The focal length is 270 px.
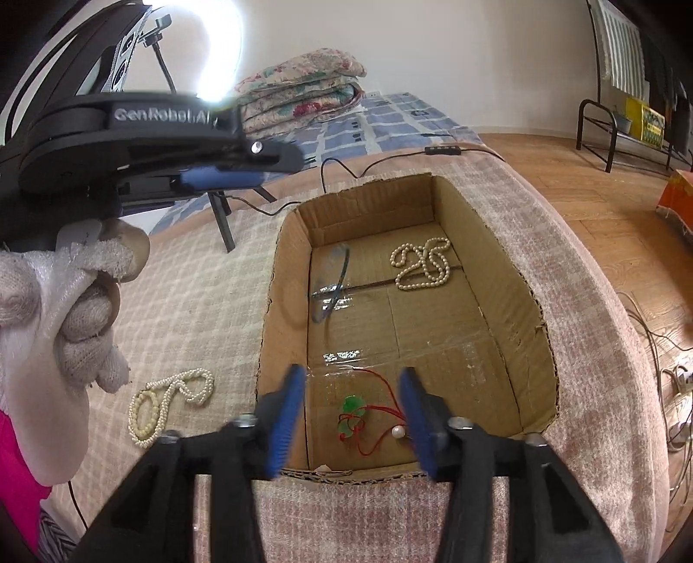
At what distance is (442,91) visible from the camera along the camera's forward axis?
1107 mm

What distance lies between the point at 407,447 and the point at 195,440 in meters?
0.137

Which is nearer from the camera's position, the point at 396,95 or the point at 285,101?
the point at 285,101

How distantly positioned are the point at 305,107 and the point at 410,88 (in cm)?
72.1

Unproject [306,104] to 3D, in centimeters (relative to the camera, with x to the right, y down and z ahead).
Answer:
(-16.6, -78.7, 84.4)

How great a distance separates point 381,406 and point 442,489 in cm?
7.6

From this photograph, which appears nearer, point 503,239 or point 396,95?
point 503,239

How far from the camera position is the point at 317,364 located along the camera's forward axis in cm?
21.5

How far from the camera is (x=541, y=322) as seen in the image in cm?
12.7

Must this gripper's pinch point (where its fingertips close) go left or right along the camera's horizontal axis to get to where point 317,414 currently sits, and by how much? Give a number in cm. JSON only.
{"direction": "left", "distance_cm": 2.4}

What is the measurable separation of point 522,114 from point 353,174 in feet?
5.287

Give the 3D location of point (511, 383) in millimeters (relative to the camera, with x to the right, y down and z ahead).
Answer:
(117, 59, 160)

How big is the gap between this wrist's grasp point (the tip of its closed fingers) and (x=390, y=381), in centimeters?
7.1

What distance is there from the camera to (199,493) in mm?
164

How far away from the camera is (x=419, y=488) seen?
14.2cm

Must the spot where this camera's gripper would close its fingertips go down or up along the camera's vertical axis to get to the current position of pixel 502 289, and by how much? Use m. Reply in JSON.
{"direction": "up", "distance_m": 0.045}

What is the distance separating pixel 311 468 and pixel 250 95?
1.170 m

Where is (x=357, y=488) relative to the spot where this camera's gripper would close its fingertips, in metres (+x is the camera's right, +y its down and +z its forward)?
(0.005, 0.093, 0.023)

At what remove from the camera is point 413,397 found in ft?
0.310

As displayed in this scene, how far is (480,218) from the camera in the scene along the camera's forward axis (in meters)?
0.191

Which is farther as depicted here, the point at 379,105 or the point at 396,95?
the point at 396,95

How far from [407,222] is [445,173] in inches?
6.38

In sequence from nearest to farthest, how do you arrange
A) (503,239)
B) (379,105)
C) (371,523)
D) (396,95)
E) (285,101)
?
1. (371,523)
2. (503,239)
3. (285,101)
4. (379,105)
5. (396,95)

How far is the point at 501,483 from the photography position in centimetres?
12.4

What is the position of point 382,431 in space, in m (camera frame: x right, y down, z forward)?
(0.023, 0.089, 0.167)

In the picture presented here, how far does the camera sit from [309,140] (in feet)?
2.439

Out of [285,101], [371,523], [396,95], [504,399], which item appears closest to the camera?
[371,523]
